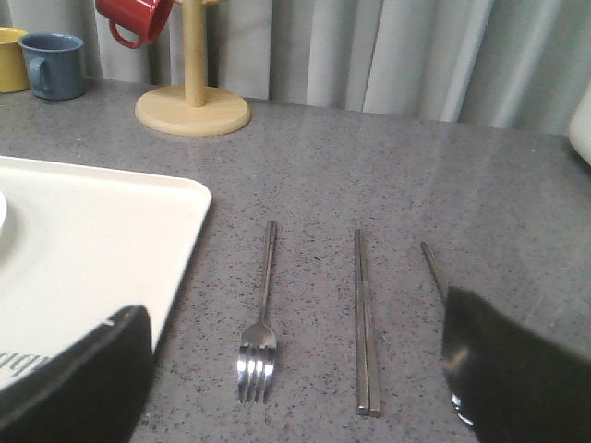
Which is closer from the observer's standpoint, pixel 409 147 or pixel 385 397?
pixel 385 397

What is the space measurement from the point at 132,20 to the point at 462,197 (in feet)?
1.384

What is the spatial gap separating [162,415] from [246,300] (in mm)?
103

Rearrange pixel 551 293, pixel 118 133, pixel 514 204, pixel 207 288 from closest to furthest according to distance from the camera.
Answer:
pixel 207 288
pixel 551 293
pixel 514 204
pixel 118 133

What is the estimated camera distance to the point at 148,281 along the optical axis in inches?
13.70

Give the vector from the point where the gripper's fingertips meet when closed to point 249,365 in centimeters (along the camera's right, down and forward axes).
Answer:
(-3.1, 6.9, 18.2)

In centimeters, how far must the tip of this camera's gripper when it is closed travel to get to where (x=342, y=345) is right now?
21.4

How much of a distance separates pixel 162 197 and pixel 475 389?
0.381 metres

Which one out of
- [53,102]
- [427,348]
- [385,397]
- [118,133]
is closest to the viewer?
[385,397]

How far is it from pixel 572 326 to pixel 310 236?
0.726 feet

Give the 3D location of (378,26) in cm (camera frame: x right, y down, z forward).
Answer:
(11.7, -25.2, 62.5)

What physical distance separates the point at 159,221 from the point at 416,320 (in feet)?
0.775

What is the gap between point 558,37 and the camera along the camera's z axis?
62.9cm

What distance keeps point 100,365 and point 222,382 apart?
0.695ft

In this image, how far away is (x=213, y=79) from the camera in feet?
2.239

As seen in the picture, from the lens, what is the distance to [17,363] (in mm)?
281

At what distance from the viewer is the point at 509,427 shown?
0.291 ft

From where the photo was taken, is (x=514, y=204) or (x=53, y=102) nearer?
(x=514, y=204)

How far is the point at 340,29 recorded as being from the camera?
0.625 m

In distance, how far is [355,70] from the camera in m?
0.668

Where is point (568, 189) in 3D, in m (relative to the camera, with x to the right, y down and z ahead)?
(0.329, -0.025, 0.548)

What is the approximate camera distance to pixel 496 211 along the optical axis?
0.489 metres

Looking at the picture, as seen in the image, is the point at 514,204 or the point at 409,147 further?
the point at 409,147

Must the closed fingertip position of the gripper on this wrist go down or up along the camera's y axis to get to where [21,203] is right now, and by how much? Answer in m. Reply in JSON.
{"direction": "up", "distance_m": 0.038}

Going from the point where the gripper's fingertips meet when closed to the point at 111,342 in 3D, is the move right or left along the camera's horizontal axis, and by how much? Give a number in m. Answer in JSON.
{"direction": "left", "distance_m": 0.040}

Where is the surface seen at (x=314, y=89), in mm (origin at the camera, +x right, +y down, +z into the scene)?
(32, -180, 674)

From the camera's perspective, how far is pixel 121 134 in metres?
0.544
